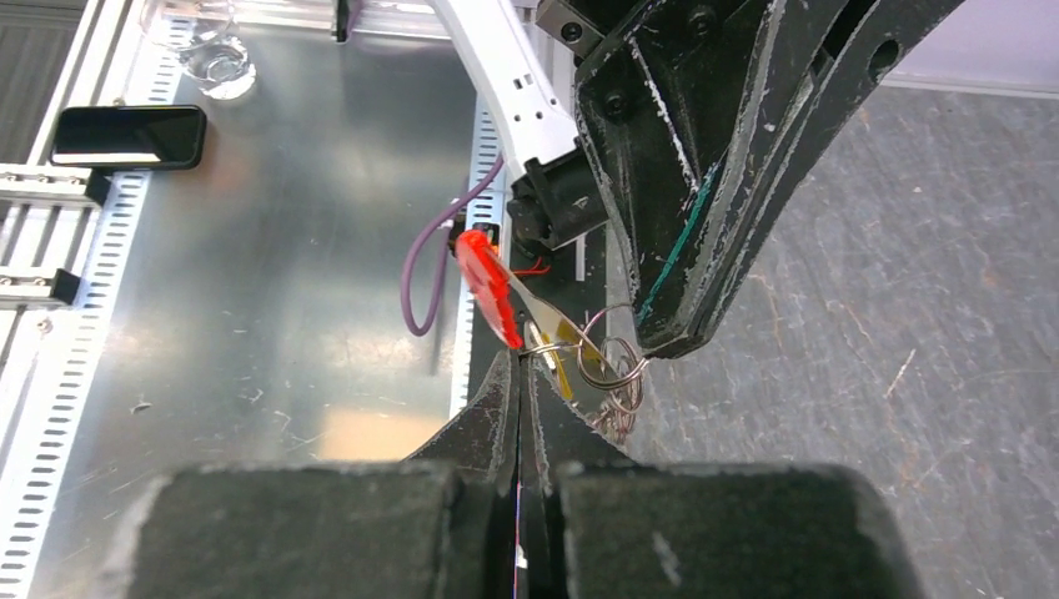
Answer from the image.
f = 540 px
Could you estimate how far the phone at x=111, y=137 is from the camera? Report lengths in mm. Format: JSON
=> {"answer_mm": 564}
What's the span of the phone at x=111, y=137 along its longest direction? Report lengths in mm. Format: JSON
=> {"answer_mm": 152}
